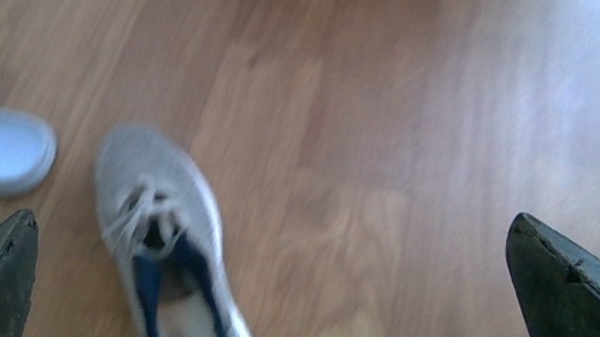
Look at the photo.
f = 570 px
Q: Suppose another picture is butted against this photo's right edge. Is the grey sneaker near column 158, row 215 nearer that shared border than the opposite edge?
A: No.
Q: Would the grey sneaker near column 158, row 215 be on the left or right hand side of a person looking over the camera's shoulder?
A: Left.
